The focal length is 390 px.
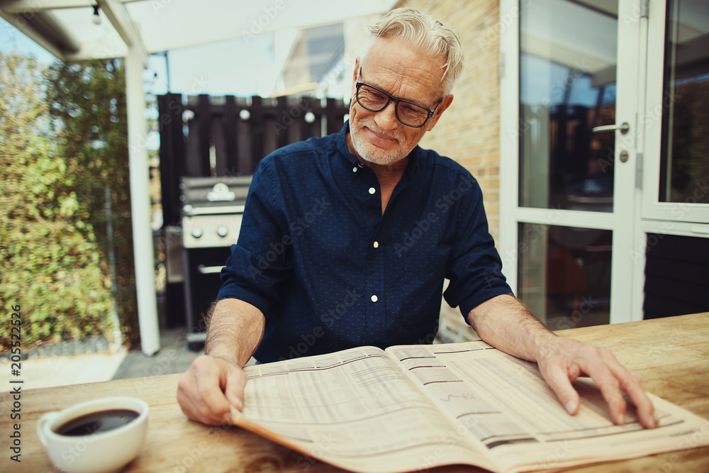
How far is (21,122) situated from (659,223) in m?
3.79

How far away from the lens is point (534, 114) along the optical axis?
2.72 m

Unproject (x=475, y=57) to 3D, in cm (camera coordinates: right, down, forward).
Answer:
(97, -144, 313)

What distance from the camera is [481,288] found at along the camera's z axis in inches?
46.8

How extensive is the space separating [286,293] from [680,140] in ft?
6.08

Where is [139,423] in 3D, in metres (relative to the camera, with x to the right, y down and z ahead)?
(-0.28, 0.24, 0.50)

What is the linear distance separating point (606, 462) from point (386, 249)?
2.72ft

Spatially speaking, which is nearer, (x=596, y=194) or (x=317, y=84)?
(x=596, y=194)

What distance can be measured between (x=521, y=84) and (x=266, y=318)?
8.21 ft

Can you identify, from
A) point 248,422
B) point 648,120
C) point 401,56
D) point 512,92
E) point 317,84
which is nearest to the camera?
point 248,422

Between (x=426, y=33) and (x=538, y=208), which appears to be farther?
(x=538, y=208)

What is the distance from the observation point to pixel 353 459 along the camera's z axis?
493 mm

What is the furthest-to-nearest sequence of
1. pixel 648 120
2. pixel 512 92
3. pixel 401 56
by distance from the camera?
pixel 512 92 > pixel 648 120 > pixel 401 56

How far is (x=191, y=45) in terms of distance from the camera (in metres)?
3.71

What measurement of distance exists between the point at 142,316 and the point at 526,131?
3.33 metres

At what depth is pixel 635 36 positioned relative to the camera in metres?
1.89

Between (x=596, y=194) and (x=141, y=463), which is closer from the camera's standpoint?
(x=141, y=463)

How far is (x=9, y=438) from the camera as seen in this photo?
59cm

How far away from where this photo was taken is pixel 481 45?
303 centimetres

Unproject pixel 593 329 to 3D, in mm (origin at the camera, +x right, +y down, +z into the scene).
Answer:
(640, 249, 1051)

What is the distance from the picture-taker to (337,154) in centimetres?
138

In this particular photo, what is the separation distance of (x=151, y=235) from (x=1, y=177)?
1.01 metres

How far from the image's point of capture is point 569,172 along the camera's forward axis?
2576 mm
